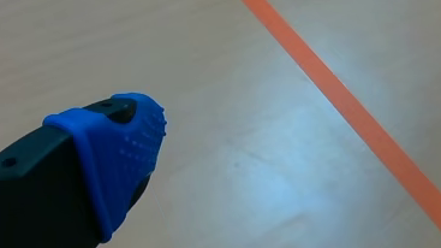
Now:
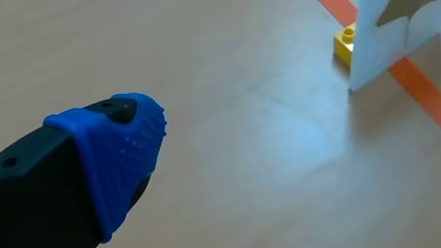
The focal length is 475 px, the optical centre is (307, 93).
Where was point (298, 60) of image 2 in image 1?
[275, 118]
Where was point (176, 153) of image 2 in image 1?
[150, 200]
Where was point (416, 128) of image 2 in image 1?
[383, 188]
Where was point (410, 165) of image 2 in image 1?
[375, 224]
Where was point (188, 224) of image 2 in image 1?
out of view
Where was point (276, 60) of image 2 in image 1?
[254, 116]
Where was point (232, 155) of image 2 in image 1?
[205, 205]
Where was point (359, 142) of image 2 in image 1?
[328, 199]
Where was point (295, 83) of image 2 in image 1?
[270, 139]
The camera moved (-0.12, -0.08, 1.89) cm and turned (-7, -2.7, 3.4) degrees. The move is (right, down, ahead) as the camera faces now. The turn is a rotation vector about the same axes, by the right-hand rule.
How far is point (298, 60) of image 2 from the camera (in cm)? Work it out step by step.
Match in image 1: (275, 118)
Lens distortion: small
With the camera's turn undone = (275, 118) rotated by (7, 2.7, -3.4) degrees = (297, 61)
Shift in x = 297 − 298 = -1 px, too small to triangulate
Depth ≈ 34.0 cm
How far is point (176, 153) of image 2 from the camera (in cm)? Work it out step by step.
Match in image 1: (150, 200)
Lens distortion: small
With the camera's turn undone = (150, 200) rotated by (7, 2.7, -3.4) degrees = (182, 147)
Shift in x = 182 − 176 = 6 px, too small to triangulate
Depth ≈ 30.7 cm
